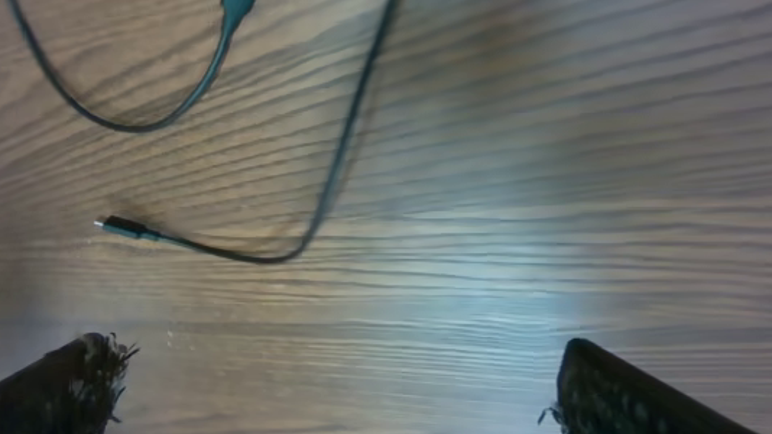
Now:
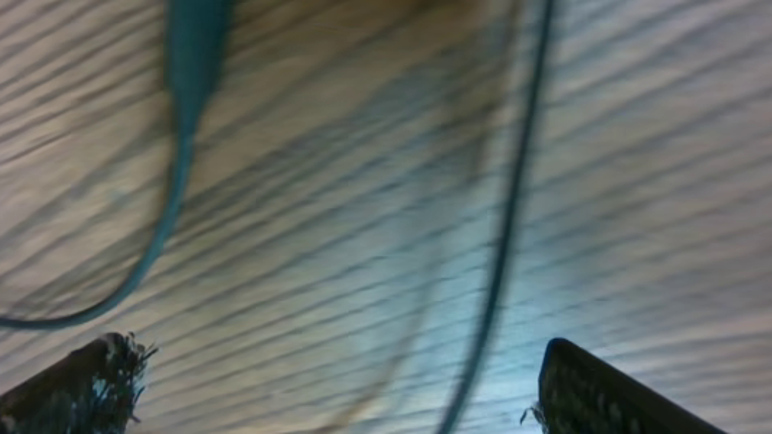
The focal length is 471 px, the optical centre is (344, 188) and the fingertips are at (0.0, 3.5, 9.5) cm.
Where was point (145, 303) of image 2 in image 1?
[182, 132]
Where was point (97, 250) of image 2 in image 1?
[164, 94]
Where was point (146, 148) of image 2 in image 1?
[204, 38]
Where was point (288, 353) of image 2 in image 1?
[255, 180]
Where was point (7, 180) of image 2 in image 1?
[128, 43]
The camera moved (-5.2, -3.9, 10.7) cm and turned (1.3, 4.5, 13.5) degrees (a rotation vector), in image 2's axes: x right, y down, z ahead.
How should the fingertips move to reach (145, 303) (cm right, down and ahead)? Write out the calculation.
Same point in image 1: (182, 132)
Lens distortion: small
With the camera's turn undone = (182, 132) rotated by (-1.3, -4.5, -13.5) degrees = (132, 186)
Parallax in y = 186 − 303 = -117 px
Pixels from centre = 186 − 188 = -2 px
Depth = (focal length × move down − pixels from centre × move ahead) ÷ parallax = (471 × (-3.9) − (-2) × 10.7) ÷ (-117) = (-1836.9 − (-21.4)) ÷ (-117) = -1815.5 ÷ (-117) = 15.5 cm
Right of the camera = (x − centre x) × depth ÷ focal length = (145 − 344) × 15.5 ÷ 471 = -6.5 cm
Down from the camera = (y − centre y) × depth ÷ focal length = (303 − 188) × 15.5 ÷ 471 = 3.8 cm
Offset = (right, down, depth) − fingertips = (-6.5, 3.8, 15.5) − (0.0, 3.5, 9.5) = (-6.5, 0.3, 6.0) cm
Is that point where the fingertips would close? no
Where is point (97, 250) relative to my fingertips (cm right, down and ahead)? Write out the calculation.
Same point in image 1: (164, 94)
Lens distortion: small
With the camera's turn undone = (164, 94) rotated by (-1.3, -4.5, -13.5) degrees = (105, 152)
Parallax in y = 152 − 250 = -98 px
Pixels from centre = 152 − 188 = -36 px
Depth = (focal length × move down − pixels from centre × move ahead) ÷ parallax = (471 × (-3.9) − (-36) × 10.7) ÷ (-98) = (-1836.9 − (-385.2)) ÷ (-98) = -1451.7 ÷ (-98) = 14.8 cm
Right of the camera = (x − centre x) × depth ÷ focal length = (97 − 344) × 14.8 ÷ 471 = -7.8 cm
Down from the camera = (y − centre y) × depth ÷ focal length = (250 − 188) × 14.8 ÷ 471 = 1.9 cm
Offset = (right, down, depth) − fingertips = (-7.8, 1.9, 14.8) − (0.0, 3.5, 9.5) = (-7.8, -1.6, 5.3) cm
Is that point where the fingertips would close? no
